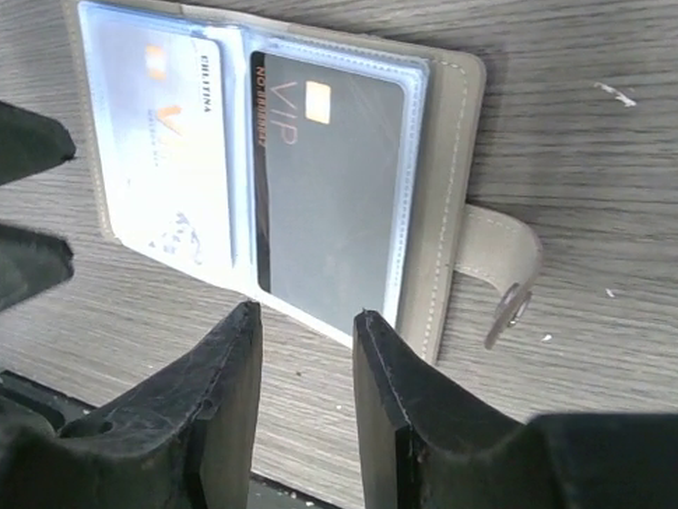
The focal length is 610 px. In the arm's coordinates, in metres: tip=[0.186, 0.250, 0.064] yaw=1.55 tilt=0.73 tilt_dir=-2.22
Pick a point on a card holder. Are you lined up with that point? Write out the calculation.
Card holder: pixel (378, 232)
Where the gripper would land if lowered straight down: (388, 261)
Offset right in the picture ~ -0.003 m
Offset up in the picture ~ 0.009 m
Picture right, in the arm's axes = (cos(yaw), sin(yaw)) = (cos(1.55), sin(1.55)) = (0.021, 1.000)
Picture up, in the arm's axes = (-sin(yaw), cos(yaw)) = (-1.000, 0.021)
Move = offset right * picture right + offset up * picture up = -0.003 * (0.021, 1.000) + 0.009 * (-1.000, 0.021) = (-0.009, -0.003) m
New position = tip + move = (0.186, 0.250) + (-0.009, -0.003) = (0.177, 0.247) m
Length of the move = sqrt((-0.009)**2 + (-0.003)**2) = 0.009 m
Lined up (within 0.02 m)? 0.009 < 0.02, so yes
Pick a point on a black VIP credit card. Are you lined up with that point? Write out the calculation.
Black VIP credit card: pixel (329, 112)
Where the gripper would land if lowered straight down: (388, 261)
Offset right in the picture ~ -0.020 m
Offset up in the picture ~ 0.042 m
Picture right, in the arm's axes = (cos(yaw), sin(yaw)) = (cos(1.55), sin(1.55)) = (0.021, 1.000)
Picture up, in the arm's axes = (-sin(yaw), cos(yaw)) = (-1.000, 0.021)
Move = offset right * picture right + offset up * picture up = -0.020 * (0.021, 1.000) + 0.042 * (-1.000, 0.021) = (-0.042, -0.019) m
New position = tip + move = (0.186, 0.250) + (-0.042, -0.019) = (0.144, 0.231) m
Length of the move = sqrt((-0.042)**2 + (-0.019)**2) = 0.046 m
Lined up (within 0.02 m)? 0.046 >= 0.02, so no
